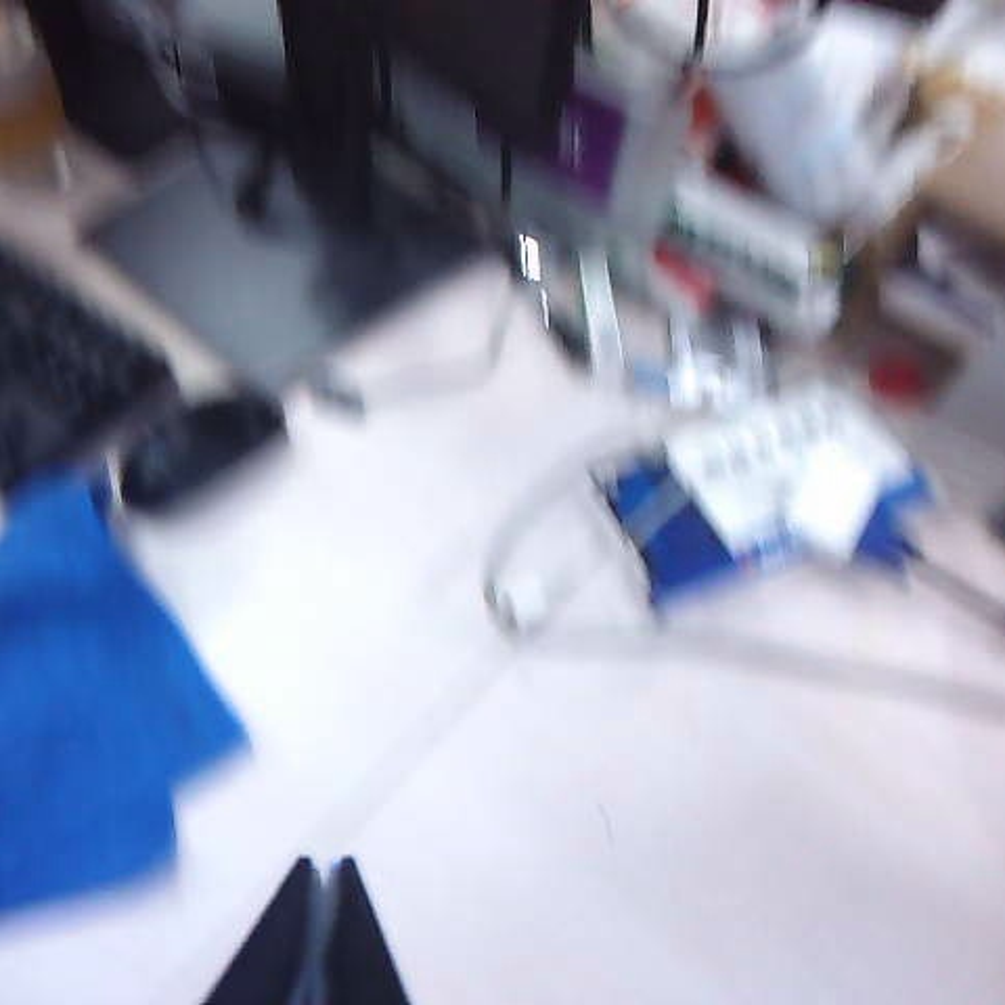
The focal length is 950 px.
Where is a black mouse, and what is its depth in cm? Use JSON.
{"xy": [197, 440], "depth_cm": 57.9}
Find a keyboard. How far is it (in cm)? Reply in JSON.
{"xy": [11, 371], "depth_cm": 60.4}
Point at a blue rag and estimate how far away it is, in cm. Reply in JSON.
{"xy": [3, 775], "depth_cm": 48.7}
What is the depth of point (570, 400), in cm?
63.5
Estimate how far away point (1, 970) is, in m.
0.450
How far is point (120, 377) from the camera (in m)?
0.599
